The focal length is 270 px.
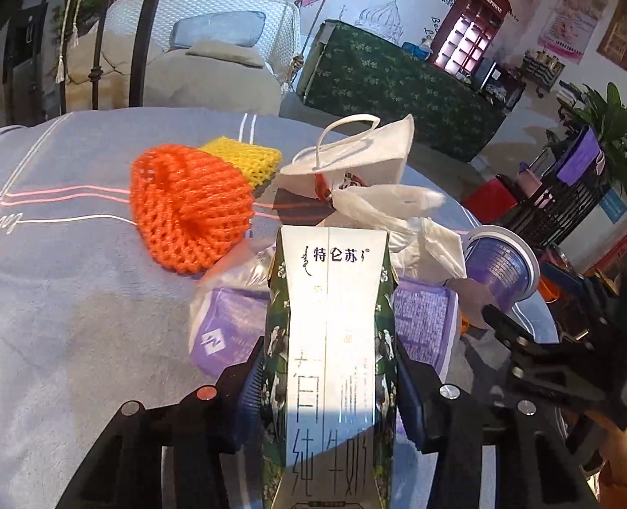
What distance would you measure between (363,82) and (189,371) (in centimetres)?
218.2

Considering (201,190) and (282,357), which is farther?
(201,190)

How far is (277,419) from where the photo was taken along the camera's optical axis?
74mm

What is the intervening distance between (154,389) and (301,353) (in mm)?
98

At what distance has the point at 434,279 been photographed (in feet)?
0.54

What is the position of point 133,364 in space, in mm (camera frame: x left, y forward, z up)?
(103, 121, -60)

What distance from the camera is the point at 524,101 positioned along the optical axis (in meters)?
1.82

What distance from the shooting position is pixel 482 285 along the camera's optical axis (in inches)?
7.36

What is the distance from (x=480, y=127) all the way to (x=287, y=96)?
1866mm

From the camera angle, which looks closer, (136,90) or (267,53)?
(136,90)

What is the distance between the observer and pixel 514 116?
1.96 metres

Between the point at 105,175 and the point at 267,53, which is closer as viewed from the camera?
the point at 105,175

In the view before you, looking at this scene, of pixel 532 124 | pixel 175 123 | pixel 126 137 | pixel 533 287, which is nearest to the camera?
pixel 533 287

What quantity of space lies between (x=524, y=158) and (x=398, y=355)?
9.406 ft

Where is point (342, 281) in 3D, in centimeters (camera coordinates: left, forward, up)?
(-1.1, 10.1, -1.0)

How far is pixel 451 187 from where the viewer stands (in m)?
1.77

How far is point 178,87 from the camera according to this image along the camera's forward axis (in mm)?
856

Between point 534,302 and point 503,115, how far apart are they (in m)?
2.83

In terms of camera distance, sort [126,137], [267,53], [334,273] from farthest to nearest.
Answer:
1. [267,53]
2. [126,137]
3. [334,273]

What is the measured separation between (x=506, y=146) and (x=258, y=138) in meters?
2.87

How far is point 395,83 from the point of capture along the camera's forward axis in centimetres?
177.8

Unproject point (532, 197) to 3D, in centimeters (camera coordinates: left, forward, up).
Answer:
(-117.6, 110.7, 33.5)

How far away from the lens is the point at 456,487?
0.119ft
